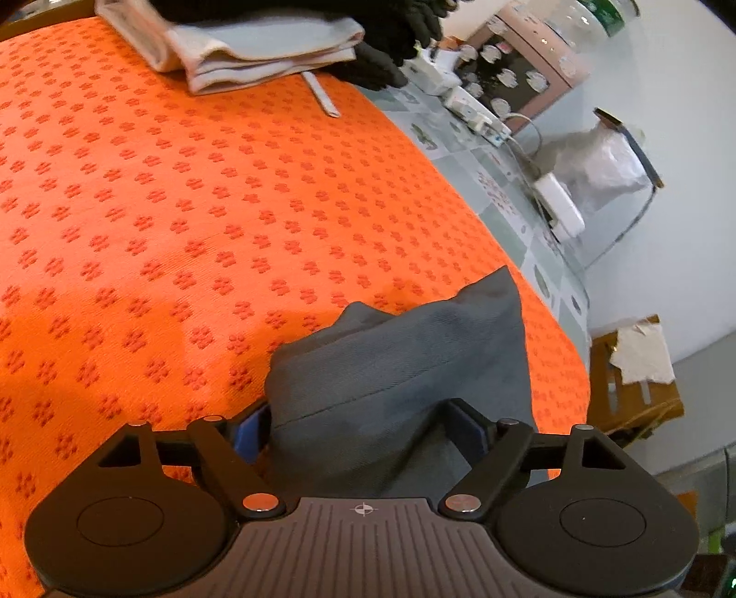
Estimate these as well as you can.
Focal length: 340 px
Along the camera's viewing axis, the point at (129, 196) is 16 centimeters out.
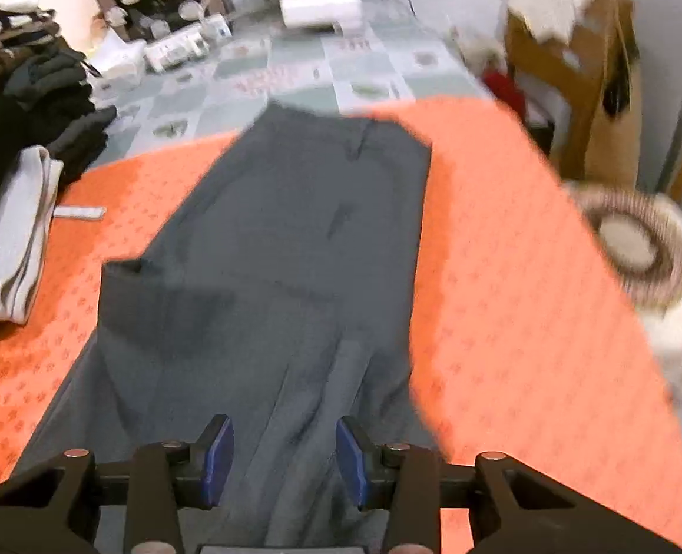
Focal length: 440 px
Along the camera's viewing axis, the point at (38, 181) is 42 centimeters out.
